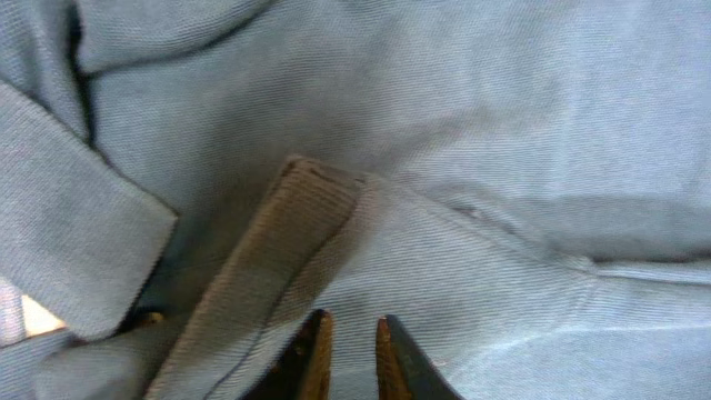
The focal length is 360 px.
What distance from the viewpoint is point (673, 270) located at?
0.437 feet

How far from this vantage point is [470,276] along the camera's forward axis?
0.122m

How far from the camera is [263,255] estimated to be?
0.324 feet

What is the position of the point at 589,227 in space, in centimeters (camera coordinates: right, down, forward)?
(9.2, 1.0, 14.2)

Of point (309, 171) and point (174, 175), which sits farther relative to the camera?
point (174, 175)

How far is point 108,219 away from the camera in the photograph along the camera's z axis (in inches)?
4.73

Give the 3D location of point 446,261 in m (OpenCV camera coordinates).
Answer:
(0.030, 0.020, 0.121)

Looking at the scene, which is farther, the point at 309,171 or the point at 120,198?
the point at 120,198

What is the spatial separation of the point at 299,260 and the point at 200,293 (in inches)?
2.09

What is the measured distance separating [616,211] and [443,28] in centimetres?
9.9

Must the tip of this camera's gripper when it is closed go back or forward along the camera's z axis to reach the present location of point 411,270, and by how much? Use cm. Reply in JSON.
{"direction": "forward", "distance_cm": 2.5}

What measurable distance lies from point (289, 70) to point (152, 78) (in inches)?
1.84

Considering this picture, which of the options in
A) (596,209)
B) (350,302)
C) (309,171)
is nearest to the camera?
(309,171)

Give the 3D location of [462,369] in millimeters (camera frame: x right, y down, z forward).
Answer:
(42, 66, 142)

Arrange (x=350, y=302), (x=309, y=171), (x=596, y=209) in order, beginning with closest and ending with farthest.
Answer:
(x=309, y=171) → (x=350, y=302) → (x=596, y=209)

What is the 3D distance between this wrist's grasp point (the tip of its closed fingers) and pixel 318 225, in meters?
0.029

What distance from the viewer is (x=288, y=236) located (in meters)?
0.099

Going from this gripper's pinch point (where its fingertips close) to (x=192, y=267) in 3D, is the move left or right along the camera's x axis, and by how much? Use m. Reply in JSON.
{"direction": "left", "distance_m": 0.059}

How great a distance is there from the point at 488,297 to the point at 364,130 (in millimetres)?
72

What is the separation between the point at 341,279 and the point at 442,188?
0.051 m

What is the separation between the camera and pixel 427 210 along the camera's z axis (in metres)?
0.121

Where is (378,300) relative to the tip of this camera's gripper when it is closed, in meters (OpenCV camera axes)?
(0.008, 0.000, 0.027)

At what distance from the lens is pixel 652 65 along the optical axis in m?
0.135

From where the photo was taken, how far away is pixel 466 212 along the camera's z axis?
0.423ft

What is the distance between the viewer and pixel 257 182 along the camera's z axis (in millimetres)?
131

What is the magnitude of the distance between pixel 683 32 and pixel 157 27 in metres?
0.186

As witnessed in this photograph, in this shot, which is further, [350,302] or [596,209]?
[596,209]
